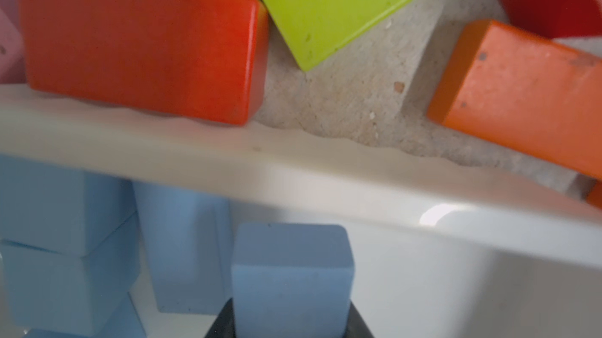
[request] If the light blue building block near (292, 262) and the red block near (133, 42) were accidentally swapped, on which side of the light blue building block near (292, 262) would the red block near (133, 42) then be, left or right? Format: JSON
[reply] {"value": "right"}
[request] To tow the light blue building block near (292, 262) over to the red block near (133, 42), which way should the robot drag it, right or left? Format: JSON
[reply] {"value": "left"}
[request] If you crop this photo a little at a time from the bottom edge, which of the light blue building block near (292, 262) or the red block near (133, 42) gets cut off first? Format: JSON
[reply] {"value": "the light blue building block"}
[request] To drag a selection box from the center of the red block near (133, 42) to the center of the light blue building block near (292, 262) in top-origin pixel coordinates, would the y displacement be negative or positive? Format: JSON
[reply] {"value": "positive"}
